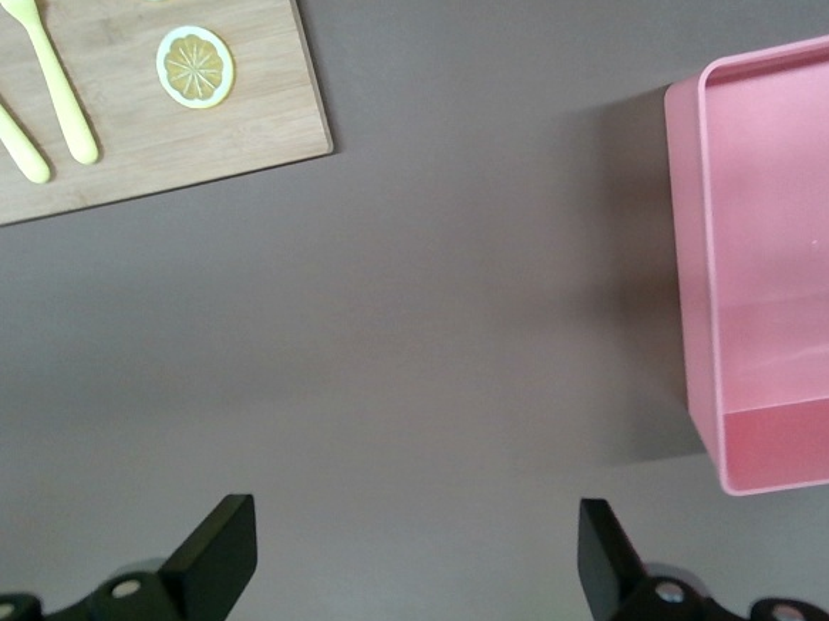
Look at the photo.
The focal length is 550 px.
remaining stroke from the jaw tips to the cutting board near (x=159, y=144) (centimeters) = 30.1
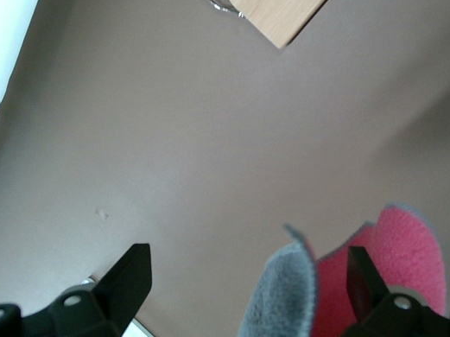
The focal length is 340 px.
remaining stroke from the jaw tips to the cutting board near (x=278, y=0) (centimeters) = 23.7
